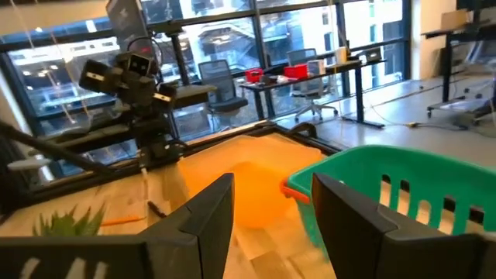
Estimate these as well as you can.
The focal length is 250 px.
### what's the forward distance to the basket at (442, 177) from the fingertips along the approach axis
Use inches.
About 6.3 in along the axis.

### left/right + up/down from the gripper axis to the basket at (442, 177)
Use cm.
Go 20.9 cm right and 8.8 cm down.

